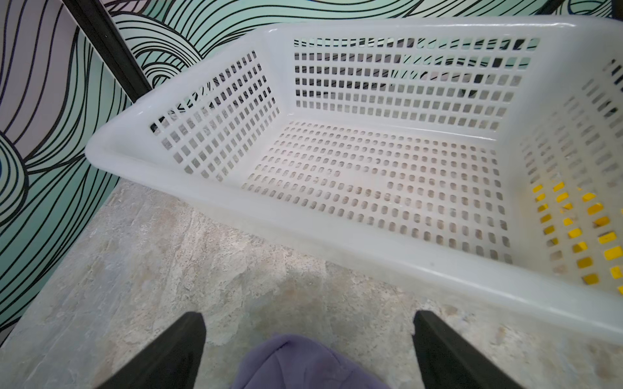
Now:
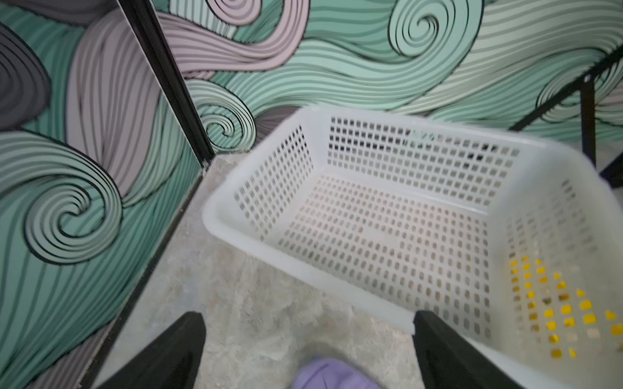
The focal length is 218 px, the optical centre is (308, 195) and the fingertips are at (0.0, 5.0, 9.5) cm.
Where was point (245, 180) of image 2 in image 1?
[167, 107]
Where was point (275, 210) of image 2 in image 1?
[226, 159]
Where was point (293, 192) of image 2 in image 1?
[252, 138]
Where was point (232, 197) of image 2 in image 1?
[147, 127]
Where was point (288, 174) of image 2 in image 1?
[241, 113]
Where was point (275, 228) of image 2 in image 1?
[228, 181]
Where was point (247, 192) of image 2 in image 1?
[173, 125]
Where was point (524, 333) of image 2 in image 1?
[565, 272]
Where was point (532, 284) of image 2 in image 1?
[570, 206]
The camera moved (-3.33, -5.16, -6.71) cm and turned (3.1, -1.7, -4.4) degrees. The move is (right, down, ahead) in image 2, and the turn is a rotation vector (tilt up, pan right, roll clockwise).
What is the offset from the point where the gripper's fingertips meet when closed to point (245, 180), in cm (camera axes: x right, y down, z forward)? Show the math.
Same point in image 1: (167, 107)
Lens distortion: small
Without the rotation = (167, 107) rotated by (-3.1, 1.7, 4.4) degrees = (185, 112)
Parallax in y = 112 - 180 = -68 px
Pixels from centre = 112 - 195 = -83 px
Depth = (focal length * move down - pixels from centre * move ahead) / parallax = (218 * (-5.16) - (-83) * (-6.71)) / (-68) = (-1124.88 - 556.93) / (-68) = -1681.81 / (-68) = 24.7 cm
Right of the camera = (x - centre x) * depth / focal length = (245 - 308) * 24.7 / 218 = -7.1 cm
Down from the camera = (y - centre y) * depth / focal length = (180 - 195) * 24.7 / 218 = -1.7 cm
From the fingertips = (right, down, depth) - fingertips = (-7.1, -1.7, 24.7) - (0.0, 5.0, 9.5) = (-7.1, -6.7, 15.2) cm
Between the fingers? no
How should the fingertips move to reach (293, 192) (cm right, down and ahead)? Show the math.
Same point in image 1: (252, 138)
Lens distortion: small, but non-square pixels can throw off triangulation
Depth ≈ 34.9 cm
Right of the camera = (x - centre x) * depth / focal length = (293 - 308) * 34.9 / 218 = -2.4 cm
Down from the camera = (y - centre y) * depth / focal length = (192 - 195) * 34.9 / 218 = -0.5 cm
From the fingertips = (right, down, depth) - fingertips = (-2.4, -0.5, 34.9) - (0.0, 5.0, 9.5) = (-2.4, -5.5, 25.4) cm
Between the fingers? no
